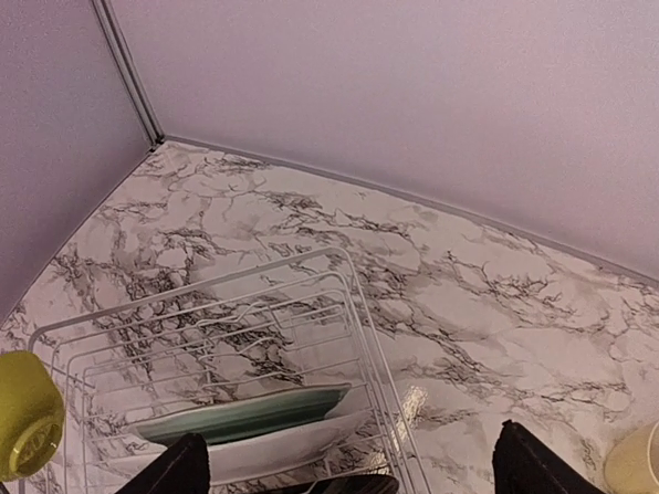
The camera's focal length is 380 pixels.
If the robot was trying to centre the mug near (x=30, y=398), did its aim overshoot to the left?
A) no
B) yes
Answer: A) no
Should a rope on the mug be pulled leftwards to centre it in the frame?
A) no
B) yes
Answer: A) no
